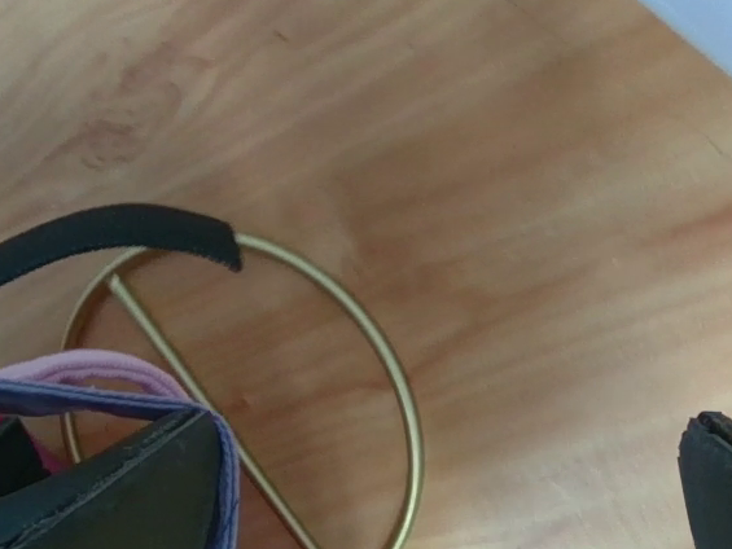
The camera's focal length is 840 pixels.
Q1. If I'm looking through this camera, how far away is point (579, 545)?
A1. approx. 25.1 centimeters

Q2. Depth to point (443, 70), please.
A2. approx. 24.2 centimeters

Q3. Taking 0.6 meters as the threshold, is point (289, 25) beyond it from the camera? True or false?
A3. false

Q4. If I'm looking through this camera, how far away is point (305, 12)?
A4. approx. 25.7 centimeters

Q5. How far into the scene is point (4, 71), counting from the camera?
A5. approx. 30.6 centimeters

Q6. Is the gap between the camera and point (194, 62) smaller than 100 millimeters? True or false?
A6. false

